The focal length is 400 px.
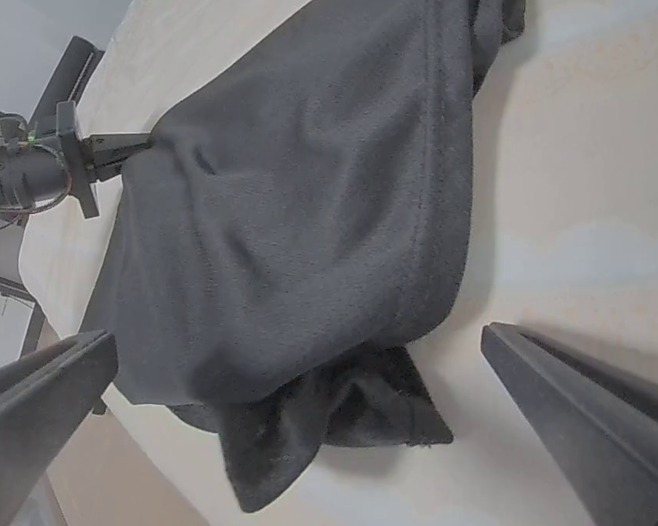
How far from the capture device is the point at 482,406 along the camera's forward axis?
0.109 m

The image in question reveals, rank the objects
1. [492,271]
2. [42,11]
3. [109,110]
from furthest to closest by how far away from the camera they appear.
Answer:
[42,11], [109,110], [492,271]

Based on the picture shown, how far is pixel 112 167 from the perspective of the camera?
0.313m

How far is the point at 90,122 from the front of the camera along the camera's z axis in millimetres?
643

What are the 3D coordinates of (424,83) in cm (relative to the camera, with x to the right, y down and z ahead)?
(3.3, -5.7, 12.0)

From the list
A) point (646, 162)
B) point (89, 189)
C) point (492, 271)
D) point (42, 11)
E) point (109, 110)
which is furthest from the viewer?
point (42, 11)

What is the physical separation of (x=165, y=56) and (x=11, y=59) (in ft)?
7.361

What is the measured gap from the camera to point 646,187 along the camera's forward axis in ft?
0.290

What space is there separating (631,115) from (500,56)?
51mm

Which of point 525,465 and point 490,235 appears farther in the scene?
point 490,235

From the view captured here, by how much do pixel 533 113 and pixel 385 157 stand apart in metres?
0.050

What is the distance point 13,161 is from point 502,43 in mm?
354

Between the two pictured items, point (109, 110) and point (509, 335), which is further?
point (109, 110)

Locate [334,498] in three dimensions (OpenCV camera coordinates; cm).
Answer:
(0.3, 8.0, 13.3)

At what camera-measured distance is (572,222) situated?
102 mm

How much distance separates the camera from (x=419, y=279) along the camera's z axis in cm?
11.0

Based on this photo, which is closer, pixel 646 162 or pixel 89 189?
pixel 646 162

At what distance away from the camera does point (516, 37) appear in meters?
0.119

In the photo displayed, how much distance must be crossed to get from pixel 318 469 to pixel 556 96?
0.143 m

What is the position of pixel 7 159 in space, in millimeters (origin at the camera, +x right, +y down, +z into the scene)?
(-266, -69, 262)

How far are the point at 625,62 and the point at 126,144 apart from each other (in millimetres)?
343

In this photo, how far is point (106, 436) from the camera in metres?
1.321

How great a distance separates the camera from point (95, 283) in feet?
1.063
